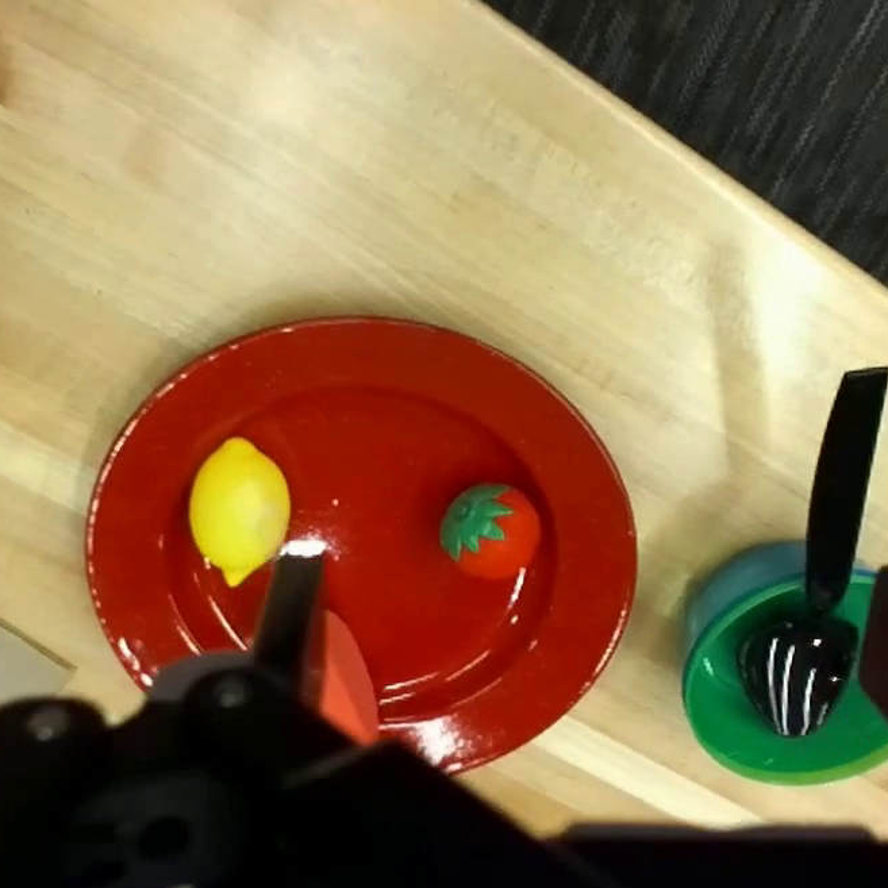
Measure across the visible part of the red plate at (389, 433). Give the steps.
Real size ≈ 25.1 cm
Opposite edges: (107, 458), (631, 600)
Size in the image = √((631 - 107)² + (600 - 458)²) = 543 px
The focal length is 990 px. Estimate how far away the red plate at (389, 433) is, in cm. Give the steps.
Distance from the camera = focal length · real size / size in the image = 990 · 25.1 / 543 = 45.8 cm
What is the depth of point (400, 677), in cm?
51.7
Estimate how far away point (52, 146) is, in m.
0.399
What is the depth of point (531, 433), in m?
0.436
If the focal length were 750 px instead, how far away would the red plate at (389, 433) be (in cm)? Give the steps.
Distance from the camera = focal length · real size / size in the image = 750 · 25.1 / 543 = 34.7 cm
